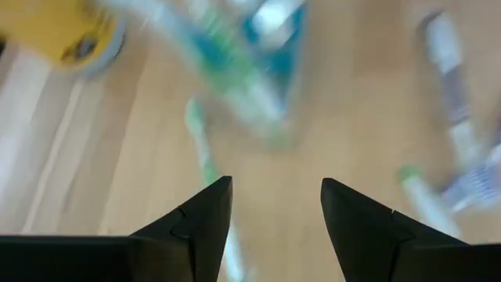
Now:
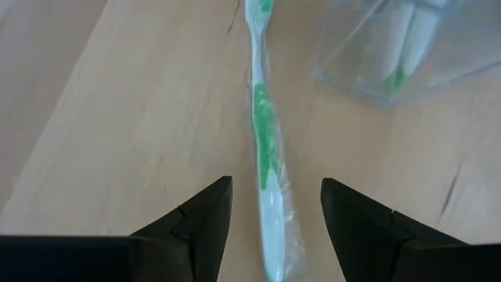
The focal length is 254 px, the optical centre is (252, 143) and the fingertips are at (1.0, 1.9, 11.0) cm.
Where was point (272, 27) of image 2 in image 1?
[211, 129]
